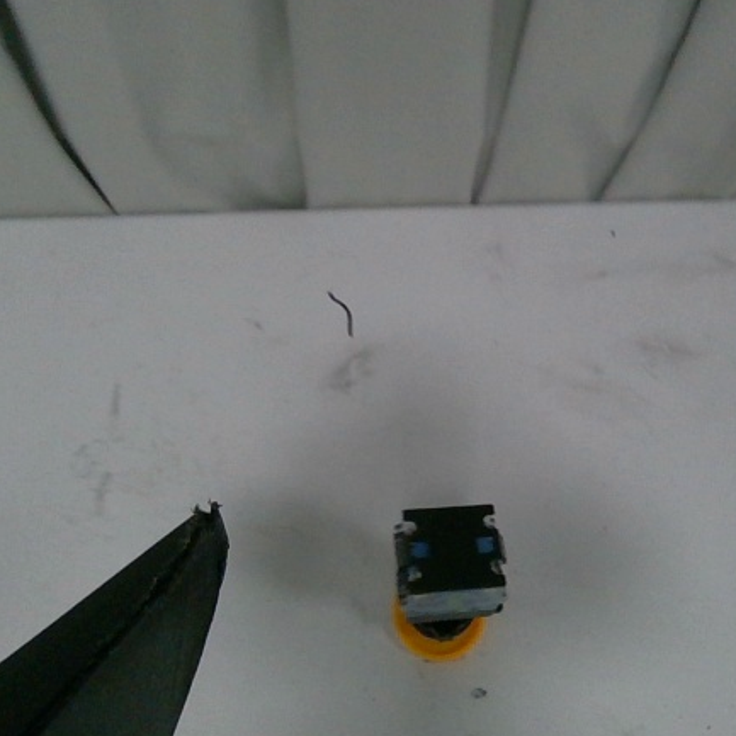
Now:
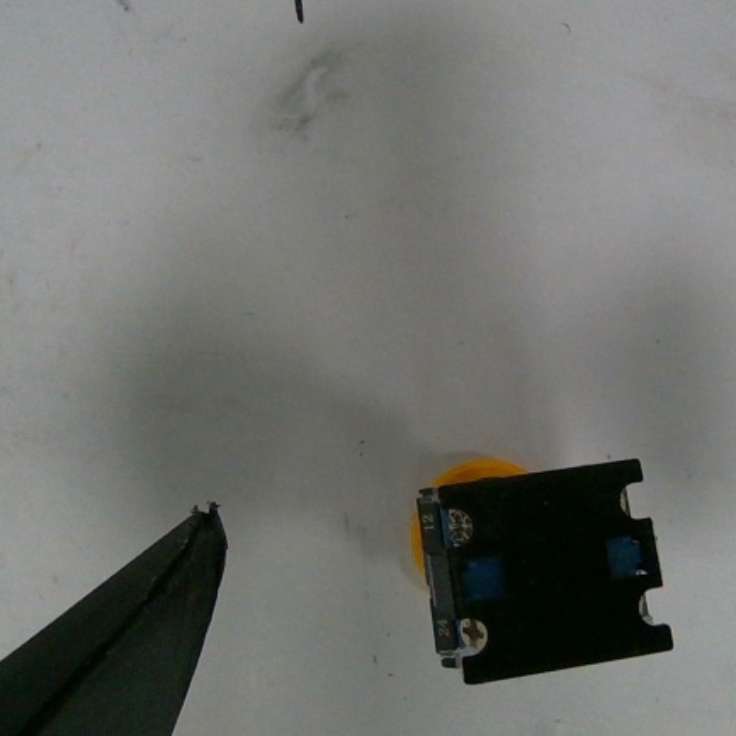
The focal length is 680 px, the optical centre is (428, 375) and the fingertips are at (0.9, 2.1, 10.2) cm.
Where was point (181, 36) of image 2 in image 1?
[285, 341]
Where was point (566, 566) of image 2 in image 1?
[457, 546]
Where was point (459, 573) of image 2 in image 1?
[409, 548]
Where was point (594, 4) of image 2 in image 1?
[510, 331]
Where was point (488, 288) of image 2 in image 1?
[447, 472]
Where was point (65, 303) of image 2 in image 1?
[205, 472]
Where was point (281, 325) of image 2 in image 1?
[327, 489]
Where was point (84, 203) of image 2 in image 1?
[222, 420]
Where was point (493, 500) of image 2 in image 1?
[426, 517]
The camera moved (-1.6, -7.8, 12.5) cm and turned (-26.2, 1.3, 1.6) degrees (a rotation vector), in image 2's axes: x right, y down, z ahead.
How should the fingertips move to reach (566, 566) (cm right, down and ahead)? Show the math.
In image 1: (457, 546)
Lens distortion: small
With the camera's turn undone = (457, 546) rotated by (26.2, -1.3, -1.6) degrees = (441, 229)
Shift in y = 229 - 566 = -337 px
Pixels from centre = 229 - 375 = -146 px
Depth = (focal length · move down - pixels from centre · move ahead) / shift = (680 · (-7.8) - (-146) · 12.5) / (-337) = (-5304 - (-1825)) / (-337) = -3479 / (-337) = 10.3 cm
Right of the camera = (x - centre x) · depth / focal length = (566 - 428) · 10.3 / 680 = 2.1 cm
Down from the camera = (y - centre y) · depth / focal length = (566 - 375) · 10.3 / 680 = 2.9 cm
From the fingertips = (right, down, depth) - fingertips = (2.1, 2.9, 10.3) - (0.9, 2.1, 10.2) = (1.2, 0.8, 0.1) cm
Between the fingers? yes
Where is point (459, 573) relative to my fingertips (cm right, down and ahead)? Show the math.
In image 1: (409, 548)
Lens distortion: small
With the camera's turn undone = (409, 548) rotated by (26.2, -1.3, -1.6) degrees = (394, 232)
Shift in y = 232 - 573 = -341 px
Pixels from centre = 232 - 375 = -143 px
Depth = (focal length · move down - pixels from centre · move ahead) / shift = (680 · (-7.8) - (-143) · 12.5) / (-341) = (-5304 - (-1787.5)) / (-341) = -3516.5 / (-341) = 10.3 cm
Right of the camera = (x - centre x) · depth / focal length = (459 - 428) · 10.3 / 680 = 0.5 cm
Down from the camera = (y - centre y) · depth / focal length = (573 - 375) · 10.3 / 680 = 3.0 cm
From the fingertips = (right, down, depth) - fingertips = (0.5, 3.0, 10.3) - (0.9, 2.1, 10.2) = (-0.4, 0.9, 0.1) cm
Between the fingers? yes
